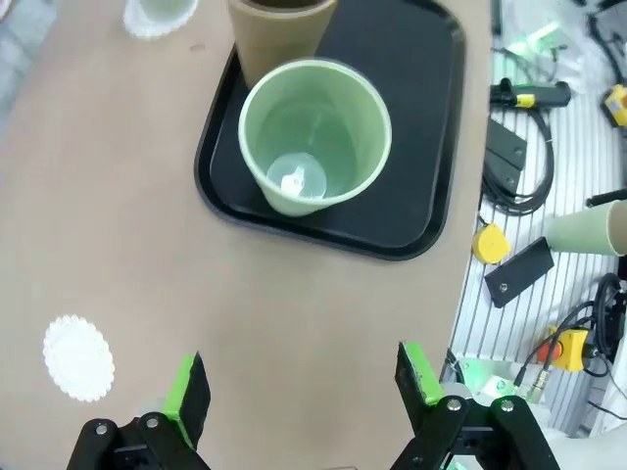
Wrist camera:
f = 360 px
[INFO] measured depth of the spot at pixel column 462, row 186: 0.360 m.
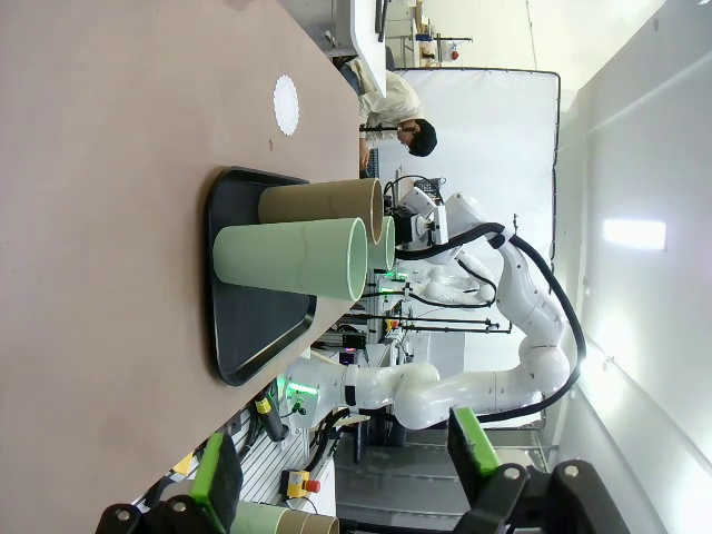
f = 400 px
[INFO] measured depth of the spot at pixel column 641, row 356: 2.390 m.
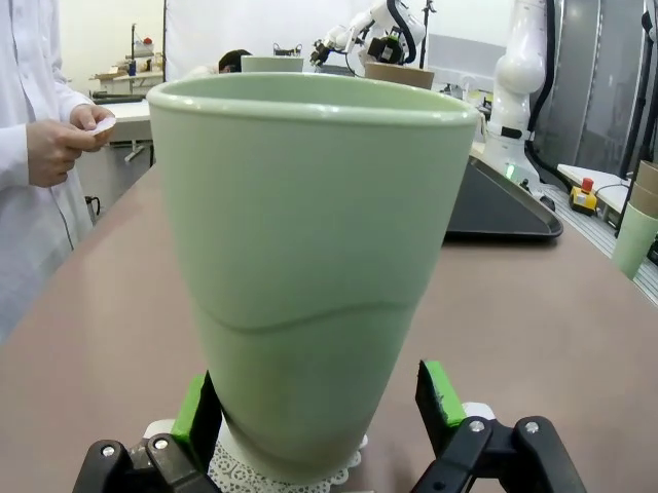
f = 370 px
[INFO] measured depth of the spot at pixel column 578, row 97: 2.532 m.
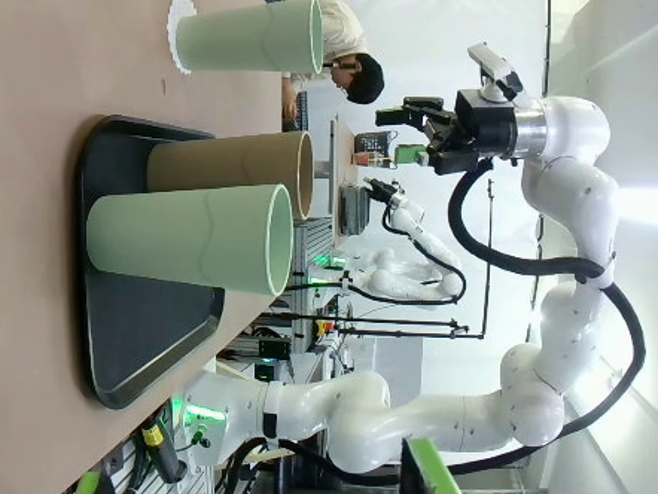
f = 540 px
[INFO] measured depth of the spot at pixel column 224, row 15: 0.548 m.
